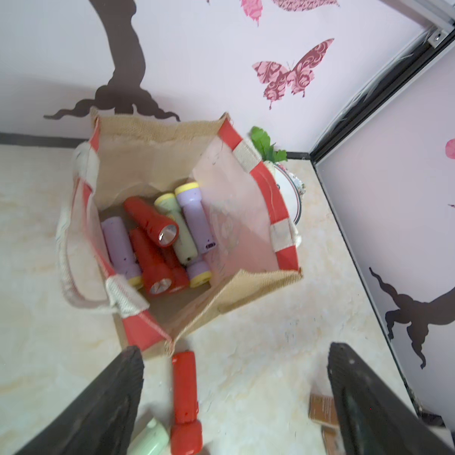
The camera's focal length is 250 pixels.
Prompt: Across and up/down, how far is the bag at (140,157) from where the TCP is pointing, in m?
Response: You'd go 0.124m left and 0.004m up.

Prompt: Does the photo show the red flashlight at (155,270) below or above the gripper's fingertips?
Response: The red flashlight at (155,270) appears above the gripper's fingertips in the photo.

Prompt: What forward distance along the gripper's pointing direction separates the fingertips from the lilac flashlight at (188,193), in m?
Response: 0.369m forward.

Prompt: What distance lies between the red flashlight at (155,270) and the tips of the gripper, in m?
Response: Roughly 0.335m.

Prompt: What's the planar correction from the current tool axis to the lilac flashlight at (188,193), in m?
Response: Shift 0.080m left and 0.081m down.

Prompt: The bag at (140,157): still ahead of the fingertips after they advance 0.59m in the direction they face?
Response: No.

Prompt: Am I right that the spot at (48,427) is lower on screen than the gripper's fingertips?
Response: Yes.

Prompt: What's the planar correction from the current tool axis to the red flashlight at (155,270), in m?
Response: Go 0.124m left and 0.164m down.

